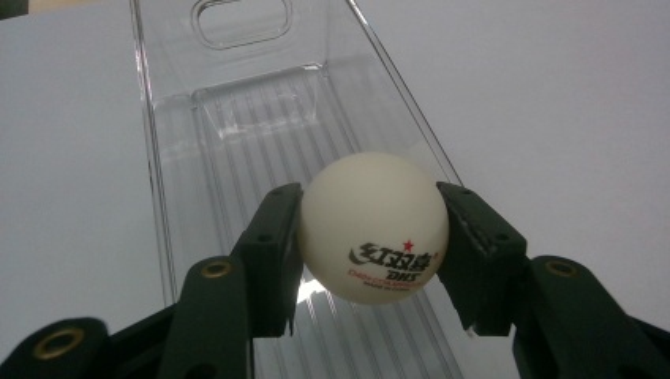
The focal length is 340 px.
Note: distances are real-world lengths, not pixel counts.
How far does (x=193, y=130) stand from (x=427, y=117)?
0.149 metres

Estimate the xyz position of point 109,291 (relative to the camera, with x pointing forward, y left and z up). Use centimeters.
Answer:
(17.3, 11.5, -5.2)

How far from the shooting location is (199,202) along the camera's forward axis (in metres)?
0.193

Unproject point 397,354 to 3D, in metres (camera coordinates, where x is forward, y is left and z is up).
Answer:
(0.160, -0.029, -0.077)

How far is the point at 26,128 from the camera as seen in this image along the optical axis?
214mm

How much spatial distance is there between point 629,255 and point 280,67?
0.237 metres

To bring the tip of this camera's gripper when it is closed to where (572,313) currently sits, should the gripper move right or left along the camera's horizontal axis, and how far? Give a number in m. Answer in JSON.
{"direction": "right", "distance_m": 0.025}

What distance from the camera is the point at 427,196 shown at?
2.87 inches

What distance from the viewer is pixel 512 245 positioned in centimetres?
6.1

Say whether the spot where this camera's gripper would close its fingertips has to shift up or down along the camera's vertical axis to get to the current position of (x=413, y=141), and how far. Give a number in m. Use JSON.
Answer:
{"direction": "up", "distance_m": 0.038}

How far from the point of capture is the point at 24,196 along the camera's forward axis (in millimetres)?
195

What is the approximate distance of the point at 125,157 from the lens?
20.7cm

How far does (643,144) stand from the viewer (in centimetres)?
21.7

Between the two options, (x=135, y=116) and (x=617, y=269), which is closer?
(x=617, y=269)

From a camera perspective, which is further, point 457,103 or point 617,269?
point 457,103

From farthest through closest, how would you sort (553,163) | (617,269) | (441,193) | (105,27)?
(105,27), (553,163), (617,269), (441,193)

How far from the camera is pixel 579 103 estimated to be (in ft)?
0.758

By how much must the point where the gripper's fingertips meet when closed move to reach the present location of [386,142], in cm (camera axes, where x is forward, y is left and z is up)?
(10.0, -2.2, 3.7)

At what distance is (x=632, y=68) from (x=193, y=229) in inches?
12.52

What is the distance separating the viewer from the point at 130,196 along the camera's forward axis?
0.196m

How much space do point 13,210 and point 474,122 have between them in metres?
0.279

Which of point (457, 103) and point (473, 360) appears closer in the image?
point (473, 360)

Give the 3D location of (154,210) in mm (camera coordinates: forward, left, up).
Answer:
(191, 101, -12)

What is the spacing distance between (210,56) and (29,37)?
0.150m

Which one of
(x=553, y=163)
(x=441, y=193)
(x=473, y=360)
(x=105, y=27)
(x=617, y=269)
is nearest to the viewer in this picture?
(x=441, y=193)

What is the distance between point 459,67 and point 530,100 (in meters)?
0.053

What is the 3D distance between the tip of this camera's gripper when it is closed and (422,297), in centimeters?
8.2
